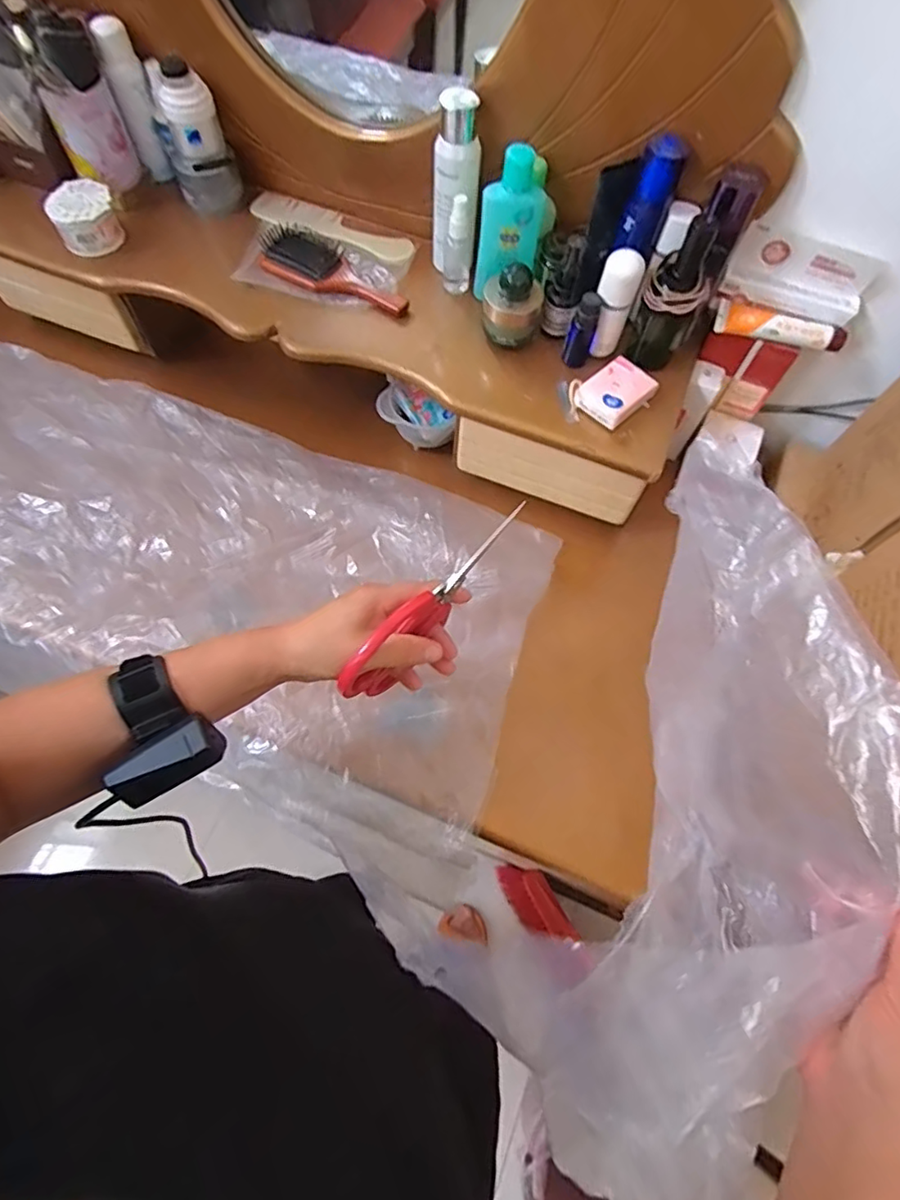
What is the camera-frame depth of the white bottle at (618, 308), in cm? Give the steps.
Edges: (631, 249), (595, 358)
Real size parallel to the image plane ≈ 12.0 cm
Apparent size = √((631 - 595)² + (358 - 249)²) = 115 px
Focal length ≈ 580 px
Depth = focal length · real size / apparent size = 580 · 12.0 / 115 = 60.5 cm
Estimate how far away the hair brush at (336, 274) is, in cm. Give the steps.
Edges: (261, 247), (409, 303)
Real size parallel to the image plane ≈ 18.5 cm
Apparent size = √((409 - 261)² + (303 - 247)²) = 158 px
Depth = focal length · real size / apparent size = 580 · 18.5 / 158 = 67.9 cm
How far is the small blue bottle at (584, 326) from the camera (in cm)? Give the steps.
Edges: (592, 291), (571, 368)
Real size parallel to the image plane ≈ 8.5 cm
Apparent size = √((592 - 571)² + (368 - 291)²) = 80 px
Depth = focal length · real size / apparent size = 580 · 8.5 / 80 = 61.6 cm
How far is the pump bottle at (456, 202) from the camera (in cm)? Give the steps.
Edges: (457, 85), (456, 294)
Real size parallel to the image plane ≈ 22.5 cm
Apparent size = √((457 - 456)² + (294 - 85)²) = 209 px
Depth = focal length · real size / apparent size = 580 · 22.5 / 209 = 62.4 cm
